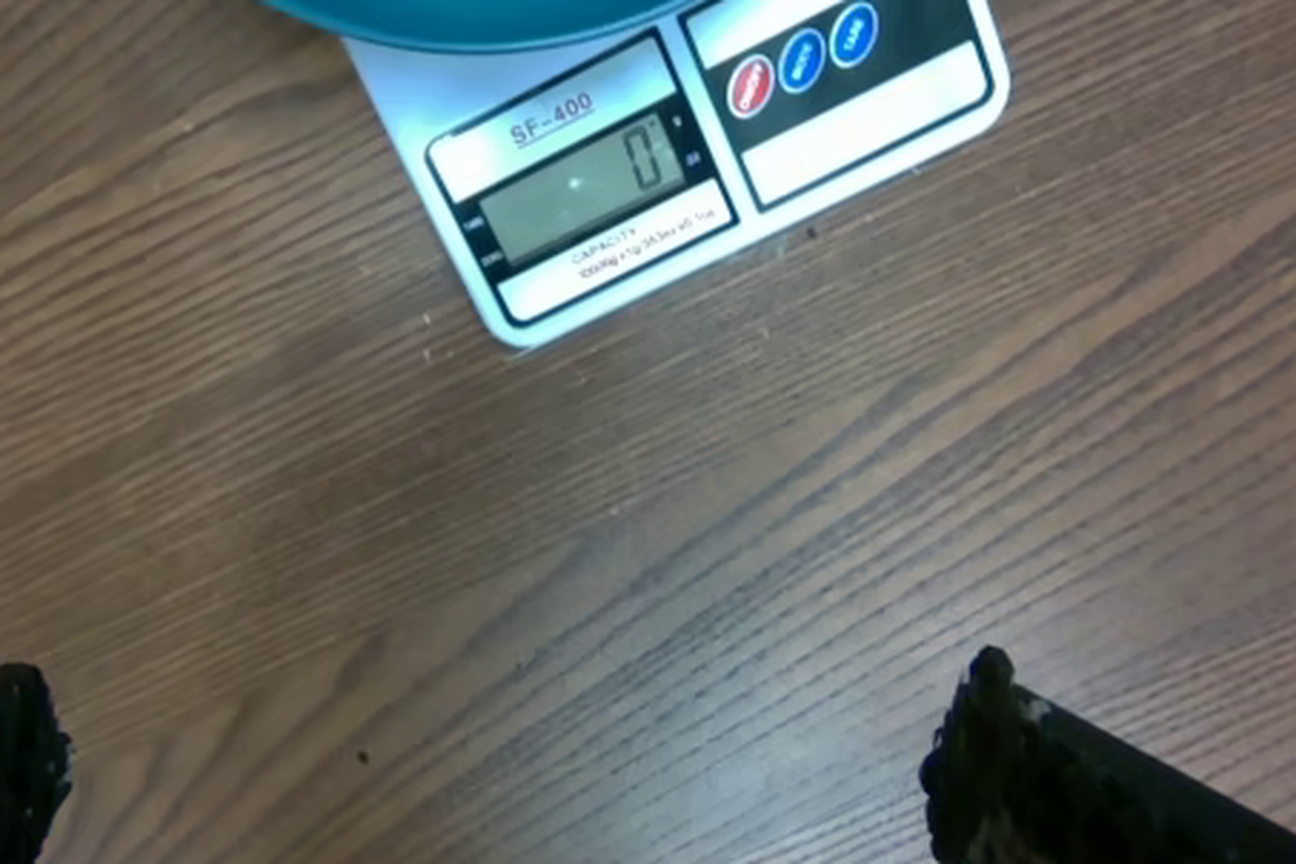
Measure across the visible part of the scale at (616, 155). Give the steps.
True size: about 15.3 cm
Opposite edges: (423, 199), (987, 17)
Size in pixels = sqrt((987 - 423)^2 + (199 - 17)^2) = 593 px
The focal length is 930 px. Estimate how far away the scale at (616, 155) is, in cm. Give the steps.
Distance = focal length * true size / size in pixels = 930 * 15.3 / 593 = 24.0 cm
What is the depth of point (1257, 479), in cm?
27.2
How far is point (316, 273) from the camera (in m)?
0.27
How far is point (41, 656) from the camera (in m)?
0.30
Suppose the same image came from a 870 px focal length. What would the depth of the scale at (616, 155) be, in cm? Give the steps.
Distance = focal length * true size / size in pixels = 870 * 15.3 / 593 = 22.4 cm
